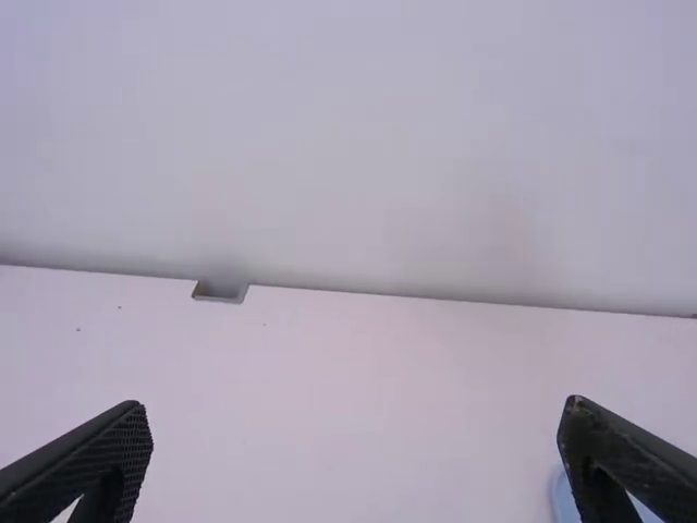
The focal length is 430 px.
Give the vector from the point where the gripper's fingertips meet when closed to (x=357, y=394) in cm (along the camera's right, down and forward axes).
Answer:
(0.7, 9.1, 32.5)

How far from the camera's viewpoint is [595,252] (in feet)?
1.523

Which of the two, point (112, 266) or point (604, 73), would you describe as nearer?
point (604, 73)

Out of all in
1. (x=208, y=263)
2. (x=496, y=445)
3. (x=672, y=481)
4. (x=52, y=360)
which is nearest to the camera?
(x=672, y=481)

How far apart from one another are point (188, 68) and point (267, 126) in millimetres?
85

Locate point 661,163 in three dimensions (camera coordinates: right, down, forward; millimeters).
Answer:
(288, -95, 390)

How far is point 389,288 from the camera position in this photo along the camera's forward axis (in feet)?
1.757

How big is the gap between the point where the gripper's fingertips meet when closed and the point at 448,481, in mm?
315

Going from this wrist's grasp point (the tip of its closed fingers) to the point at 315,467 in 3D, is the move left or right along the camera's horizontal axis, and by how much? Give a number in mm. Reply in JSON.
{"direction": "left", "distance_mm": 31}

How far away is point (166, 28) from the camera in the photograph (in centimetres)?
36.5

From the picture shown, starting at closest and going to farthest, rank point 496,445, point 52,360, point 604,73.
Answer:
point 604,73
point 496,445
point 52,360

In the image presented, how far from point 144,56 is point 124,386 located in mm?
317

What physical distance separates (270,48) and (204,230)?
0.230 meters

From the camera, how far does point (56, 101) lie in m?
0.422

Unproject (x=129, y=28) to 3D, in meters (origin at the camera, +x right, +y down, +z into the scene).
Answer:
(-0.193, -0.207, 0.369)

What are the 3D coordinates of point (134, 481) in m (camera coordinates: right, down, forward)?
(-0.045, 0.045, 0.089)

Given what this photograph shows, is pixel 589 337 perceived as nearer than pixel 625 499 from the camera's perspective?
No

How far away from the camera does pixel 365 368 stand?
44.2 cm

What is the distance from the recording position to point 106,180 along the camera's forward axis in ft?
1.568

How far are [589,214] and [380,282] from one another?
9.46 inches

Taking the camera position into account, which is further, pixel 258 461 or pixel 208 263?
pixel 208 263

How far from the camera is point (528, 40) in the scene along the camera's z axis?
33.8 cm

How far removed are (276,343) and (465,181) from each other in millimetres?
261

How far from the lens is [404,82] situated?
1.215ft

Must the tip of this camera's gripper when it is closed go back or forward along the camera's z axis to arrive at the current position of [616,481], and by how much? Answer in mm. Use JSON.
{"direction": "back", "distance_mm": 20}

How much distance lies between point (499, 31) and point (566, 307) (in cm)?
33.6

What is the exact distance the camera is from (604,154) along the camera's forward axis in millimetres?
391
